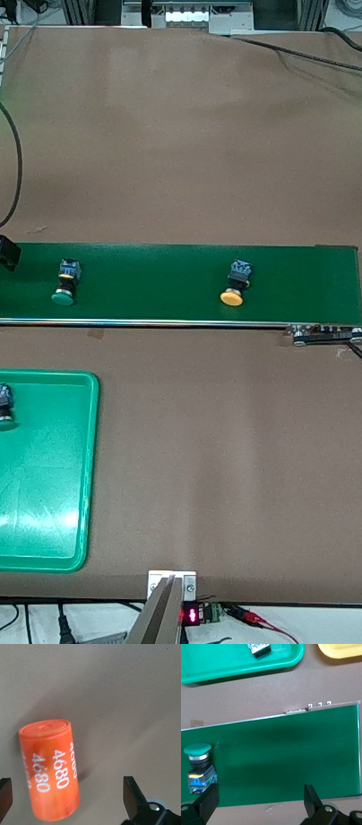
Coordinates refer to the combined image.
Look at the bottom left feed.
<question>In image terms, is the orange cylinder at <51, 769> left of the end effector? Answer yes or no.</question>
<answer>Yes.</answer>
